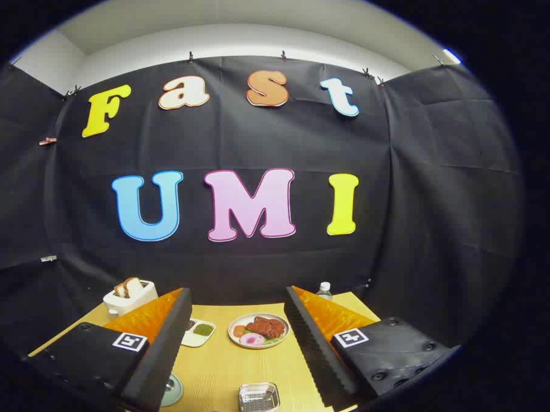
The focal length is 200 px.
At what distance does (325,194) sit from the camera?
856 mm

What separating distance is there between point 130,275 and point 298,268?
76.5cm

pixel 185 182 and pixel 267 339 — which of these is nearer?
pixel 267 339

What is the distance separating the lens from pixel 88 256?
61.0 cm

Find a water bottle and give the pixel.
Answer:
(325,291)

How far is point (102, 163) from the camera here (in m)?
0.616

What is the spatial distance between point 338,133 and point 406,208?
0.561 metres

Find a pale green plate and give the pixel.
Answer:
(173, 394)

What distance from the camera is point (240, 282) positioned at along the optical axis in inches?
30.83

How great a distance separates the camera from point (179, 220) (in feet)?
2.350

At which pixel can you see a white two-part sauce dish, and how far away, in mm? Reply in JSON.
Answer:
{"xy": [198, 332], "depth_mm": 501}

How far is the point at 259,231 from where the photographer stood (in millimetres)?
793

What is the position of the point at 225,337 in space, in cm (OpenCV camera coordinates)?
(-13.8, 49.7, 50.7)

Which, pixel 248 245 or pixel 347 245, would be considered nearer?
pixel 248 245

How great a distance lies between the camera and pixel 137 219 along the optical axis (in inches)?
26.43

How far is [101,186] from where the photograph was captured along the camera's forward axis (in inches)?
24.42

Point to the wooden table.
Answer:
(221,369)

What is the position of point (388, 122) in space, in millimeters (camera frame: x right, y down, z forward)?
(707, -561, 956)

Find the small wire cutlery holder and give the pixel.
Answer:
[259,397]

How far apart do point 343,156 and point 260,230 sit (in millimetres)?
545

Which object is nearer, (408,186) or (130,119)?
(130,119)

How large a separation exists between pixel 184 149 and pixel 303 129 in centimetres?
51.6
